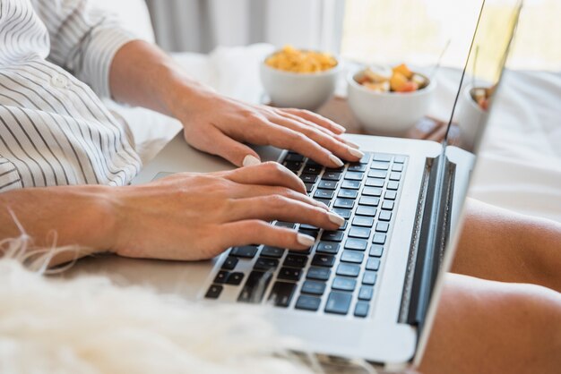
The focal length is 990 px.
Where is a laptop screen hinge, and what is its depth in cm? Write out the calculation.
Location: (428, 239)
Endpoints: (419, 334), (443, 153)
Span in pixels = sqrt((443 - 419)^2 + (334 - 153)^2) = 183 px
Physical span ≈ 14.6 cm
Depth = focal length * physical span / span in pixels = 990 * 14.6 / 183 = 79.0 cm
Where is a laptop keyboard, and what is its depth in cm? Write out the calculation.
Location: (332, 250)
Endpoints: (255, 302), (406, 159)
Span in pixels = sqrt((406 - 255)^2 + (302 - 159)^2) = 208 px
Physical span ≈ 15.9 cm
Depth = focal length * physical span / span in pixels = 990 * 15.9 / 208 = 75.7 cm
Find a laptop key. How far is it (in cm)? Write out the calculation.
Location: (254, 286)
Endpoints: (243, 301), (267, 272)
Span in pixels = sqrt((267 - 243)^2 + (301 - 272)^2) = 38 px
Physical span ≈ 2.8 cm
Depth = focal length * physical span / span in pixels = 990 * 2.8 / 38 = 72.9 cm
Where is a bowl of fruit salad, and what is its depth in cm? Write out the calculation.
Location: (389, 97)
Endpoints: (348, 97), (431, 98)
Span in pixels = sqrt((431 - 348)^2 + (98 - 97)^2) = 83 px
Physical span ≈ 8.6 cm
Depth = focal length * physical span / span in pixels = 990 * 8.6 / 83 = 102.6 cm
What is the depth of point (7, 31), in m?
0.903
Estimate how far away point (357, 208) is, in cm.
83.3
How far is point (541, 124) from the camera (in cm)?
110.8
